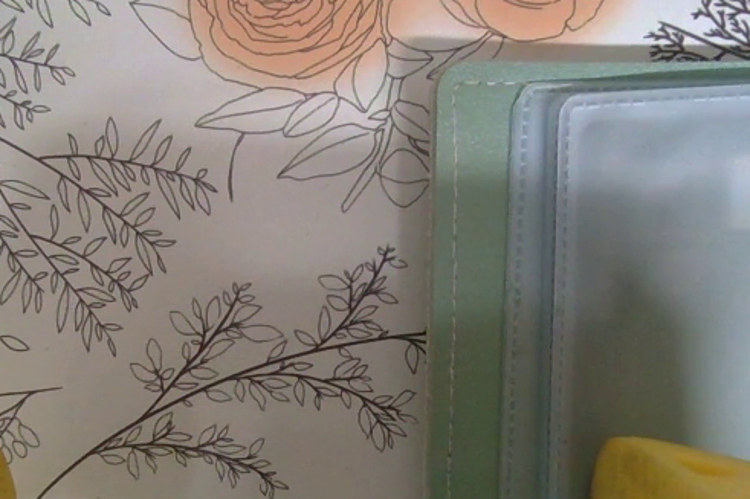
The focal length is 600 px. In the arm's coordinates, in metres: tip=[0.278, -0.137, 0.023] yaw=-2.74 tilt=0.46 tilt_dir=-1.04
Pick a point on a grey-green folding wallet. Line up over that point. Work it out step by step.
Grey-green folding wallet: pixel (538, 141)
Where the gripper would land: (309, 446)
Offset right in the picture: about 0.037 m
Offset up in the picture: about 0.051 m
Picture right, in the arm's axes = (cos(yaw), sin(yaw)) = (cos(-2.74), sin(-2.74)) = (-0.920, -0.391)
Picture up, in the arm's axes = (-sin(yaw), cos(yaw)) = (0.391, -0.920)
Move = offset right * picture right + offset up * picture up = 0.037 * (-0.920, -0.391) + 0.051 * (0.391, -0.920) = (-0.014, -0.061) m
New position = tip + move = (0.278, -0.137) + (-0.014, -0.061) = (0.264, -0.198) m
Length of the move = sqrt((-0.014)^2 + (-0.061)^2) = 0.063 m
Lined up already (within 0.02 m)? 0.063 >= 0.02, so no
